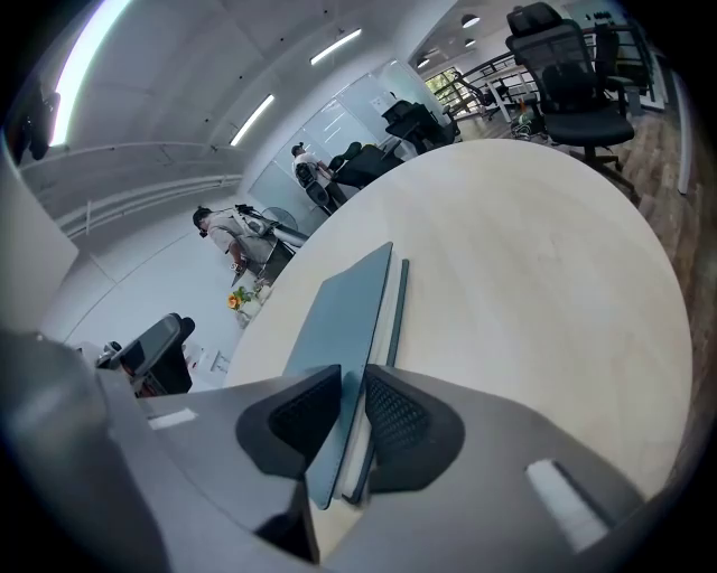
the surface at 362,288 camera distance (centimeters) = 16.2
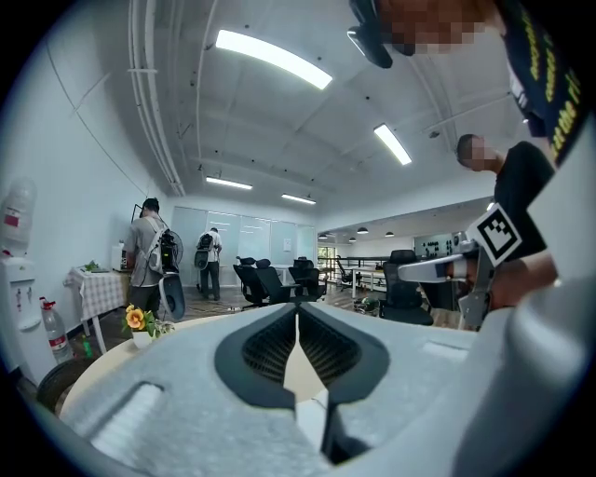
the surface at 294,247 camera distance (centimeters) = 538.9
